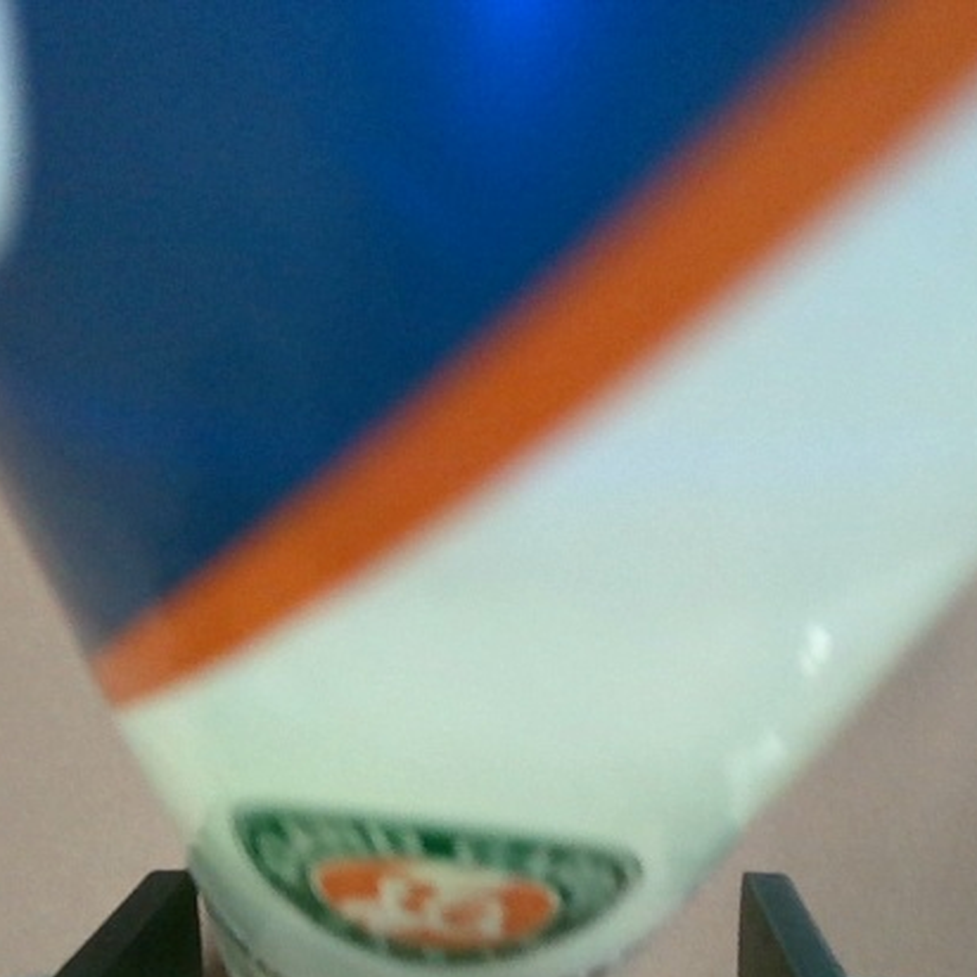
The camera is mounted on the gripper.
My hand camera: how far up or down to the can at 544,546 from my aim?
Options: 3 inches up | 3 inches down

3 inches up

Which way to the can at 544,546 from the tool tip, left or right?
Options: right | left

right

